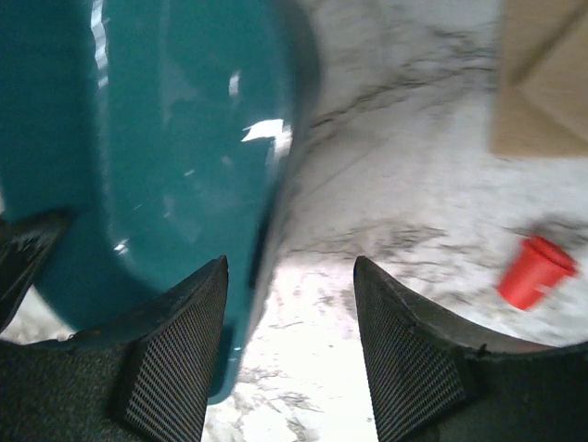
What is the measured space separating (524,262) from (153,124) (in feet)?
0.865

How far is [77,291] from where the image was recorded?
26.3 cm

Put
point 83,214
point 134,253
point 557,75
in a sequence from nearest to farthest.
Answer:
point 557,75
point 83,214
point 134,253

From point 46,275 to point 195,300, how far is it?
204 mm

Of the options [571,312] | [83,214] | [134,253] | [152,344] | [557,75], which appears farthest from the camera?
[134,253]

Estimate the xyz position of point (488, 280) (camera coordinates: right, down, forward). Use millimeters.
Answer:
(140, 43, 259)

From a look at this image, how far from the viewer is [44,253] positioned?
234 millimetres

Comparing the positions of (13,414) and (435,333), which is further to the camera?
(435,333)

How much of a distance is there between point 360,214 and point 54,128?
23.0 centimetres

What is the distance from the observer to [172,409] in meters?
0.083

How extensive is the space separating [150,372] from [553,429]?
64 millimetres

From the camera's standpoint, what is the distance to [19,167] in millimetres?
226

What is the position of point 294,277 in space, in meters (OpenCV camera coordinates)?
(0.000, 0.050, 0.327)

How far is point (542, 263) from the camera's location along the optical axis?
8.56 inches

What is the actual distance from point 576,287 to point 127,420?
27.6 cm

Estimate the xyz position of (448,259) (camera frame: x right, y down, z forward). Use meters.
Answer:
(0.115, 0.029, 0.270)

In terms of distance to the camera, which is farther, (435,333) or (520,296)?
(520,296)

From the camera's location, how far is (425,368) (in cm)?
6.8

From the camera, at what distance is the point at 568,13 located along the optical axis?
0.746ft

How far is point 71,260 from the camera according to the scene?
262mm

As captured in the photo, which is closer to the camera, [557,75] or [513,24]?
[557,75]

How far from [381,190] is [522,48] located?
134 mm

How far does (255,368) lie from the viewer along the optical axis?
0.348 m
